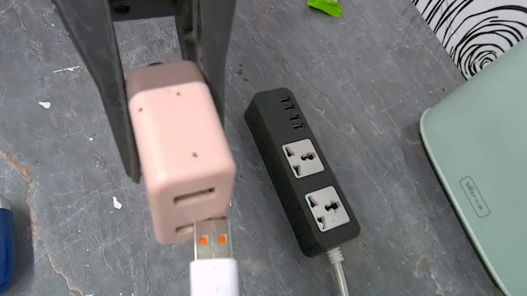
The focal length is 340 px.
The span of the black power strip at x=301, y=168 along its longest direction is 15.6 cm.
The estimated depth of the black power strip at x=301, y=168 from the camera is 32.5 cm.
From the image, the width of the black power strip at x=301, y=168 is estimated at 5.6 cm.
